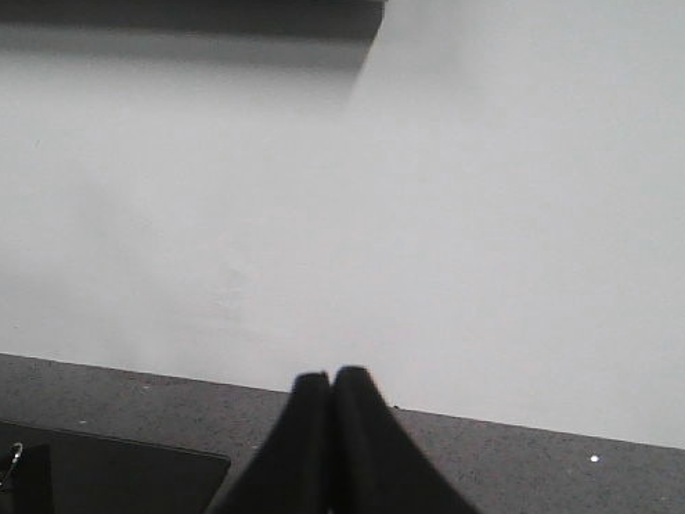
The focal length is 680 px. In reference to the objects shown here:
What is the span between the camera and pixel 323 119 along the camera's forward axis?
1.649 feet

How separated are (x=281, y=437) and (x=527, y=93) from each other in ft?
1.428

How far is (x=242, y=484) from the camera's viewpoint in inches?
3.13

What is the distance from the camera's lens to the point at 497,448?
0.499 m

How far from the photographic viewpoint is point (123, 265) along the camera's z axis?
1.831 ft

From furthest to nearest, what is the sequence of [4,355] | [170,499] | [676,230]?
[4,355]
[676,230]
[170,499]

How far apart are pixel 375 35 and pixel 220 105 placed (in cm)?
12.7

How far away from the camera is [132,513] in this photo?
412 mm

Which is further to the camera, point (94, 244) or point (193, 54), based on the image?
point (94, 244)

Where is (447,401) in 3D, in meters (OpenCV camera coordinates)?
(0.085, 0.116, 0.555)

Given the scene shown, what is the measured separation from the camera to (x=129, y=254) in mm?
554

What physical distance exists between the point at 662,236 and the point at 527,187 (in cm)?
10.2

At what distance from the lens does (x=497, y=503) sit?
442mm

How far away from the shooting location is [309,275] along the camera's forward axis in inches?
21.14

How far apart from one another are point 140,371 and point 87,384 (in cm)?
4.4

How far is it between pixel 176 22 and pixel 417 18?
176 mm

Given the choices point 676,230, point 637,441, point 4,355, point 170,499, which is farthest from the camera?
point 4,355

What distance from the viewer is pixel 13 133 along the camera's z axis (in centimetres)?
53.8

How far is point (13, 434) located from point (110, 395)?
78 millimetres

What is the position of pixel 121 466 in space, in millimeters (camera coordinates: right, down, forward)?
(-147, 138, 455)

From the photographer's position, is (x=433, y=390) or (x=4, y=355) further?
(x=4, y=355)

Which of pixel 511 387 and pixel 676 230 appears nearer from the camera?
pixel 676 230

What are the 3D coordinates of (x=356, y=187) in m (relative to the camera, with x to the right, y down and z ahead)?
(0.011, -0.053, 0.513)
